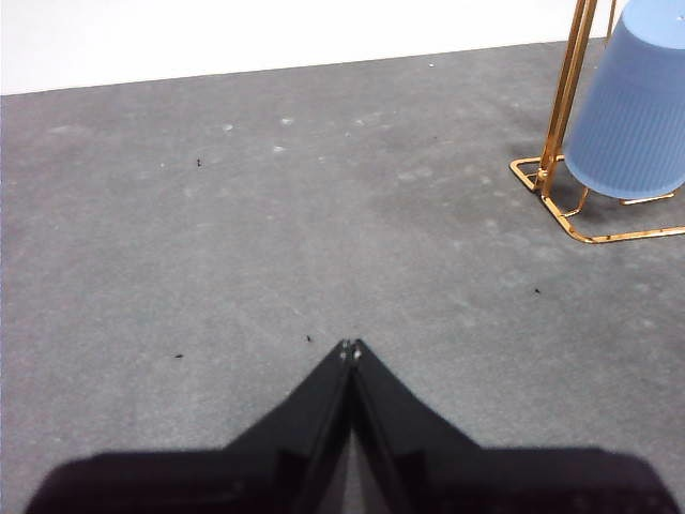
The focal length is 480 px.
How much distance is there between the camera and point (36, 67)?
620mm

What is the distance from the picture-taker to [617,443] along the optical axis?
222 millimetres

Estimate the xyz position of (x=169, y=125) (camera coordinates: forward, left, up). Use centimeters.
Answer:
(53.3, 19.8, 14.4)

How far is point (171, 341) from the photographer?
0.281m

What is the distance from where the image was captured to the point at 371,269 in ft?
1.071

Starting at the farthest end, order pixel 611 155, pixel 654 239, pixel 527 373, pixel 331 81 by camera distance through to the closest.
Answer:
pixel 331 81, pixel 654 239, pixel 611 155, pixel 527 373

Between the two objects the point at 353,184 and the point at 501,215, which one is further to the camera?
the point at 353,184

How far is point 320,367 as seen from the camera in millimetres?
111

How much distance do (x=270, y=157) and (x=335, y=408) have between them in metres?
0.395

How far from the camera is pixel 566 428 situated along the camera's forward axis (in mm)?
229

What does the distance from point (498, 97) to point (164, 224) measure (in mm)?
402

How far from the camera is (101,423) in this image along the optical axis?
0.788 feet

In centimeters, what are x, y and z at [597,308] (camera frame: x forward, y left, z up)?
(29.1, -14.7, -3.1)

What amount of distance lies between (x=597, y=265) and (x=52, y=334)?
1.127ft

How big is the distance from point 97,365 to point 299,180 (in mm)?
225

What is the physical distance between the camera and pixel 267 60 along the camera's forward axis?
2.229 feet

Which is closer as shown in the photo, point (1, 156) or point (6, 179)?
point (6, 179)

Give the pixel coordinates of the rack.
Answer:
(566, 102)
